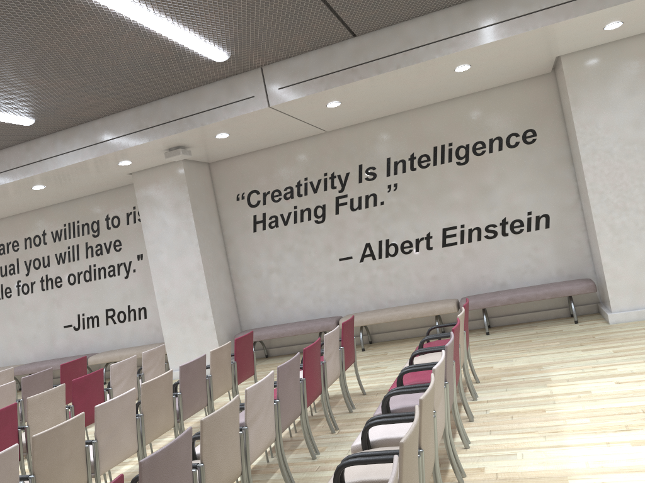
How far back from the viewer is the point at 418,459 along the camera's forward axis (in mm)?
2630

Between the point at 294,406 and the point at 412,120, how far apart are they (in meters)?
5.59

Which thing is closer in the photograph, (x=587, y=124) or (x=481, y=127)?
(x=587, y=124)

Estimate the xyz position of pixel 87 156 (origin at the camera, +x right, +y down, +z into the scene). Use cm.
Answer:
(-325, -118, 773)

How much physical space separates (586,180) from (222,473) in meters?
5.99

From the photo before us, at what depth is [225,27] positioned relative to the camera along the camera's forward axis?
18.0ft

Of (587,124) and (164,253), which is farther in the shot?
(164,253)

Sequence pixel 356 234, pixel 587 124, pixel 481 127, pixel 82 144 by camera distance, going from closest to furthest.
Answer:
pixel 587 124
pixel 82 144
pixel 481 127
pixel 356 234

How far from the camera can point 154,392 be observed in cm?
466

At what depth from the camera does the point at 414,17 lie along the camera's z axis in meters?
6.21

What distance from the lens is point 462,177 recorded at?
8489 millimetres

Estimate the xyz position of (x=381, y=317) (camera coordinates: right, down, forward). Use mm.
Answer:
(887, 1136, 8416)

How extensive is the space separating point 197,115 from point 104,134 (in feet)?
4.77

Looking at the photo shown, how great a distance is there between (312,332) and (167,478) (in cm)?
606

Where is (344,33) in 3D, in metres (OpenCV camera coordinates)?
(0.25, -2.35, 6.29)

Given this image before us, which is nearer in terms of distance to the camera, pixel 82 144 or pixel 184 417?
pixel 184 417

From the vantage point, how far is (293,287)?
372 inches

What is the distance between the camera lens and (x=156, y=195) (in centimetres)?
921

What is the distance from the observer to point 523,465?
3.73 meters

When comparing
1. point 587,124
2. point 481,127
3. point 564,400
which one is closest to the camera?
point 564,400

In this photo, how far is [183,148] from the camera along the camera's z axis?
319 inches

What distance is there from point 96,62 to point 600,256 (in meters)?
6.42

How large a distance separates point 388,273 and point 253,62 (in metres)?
3.96
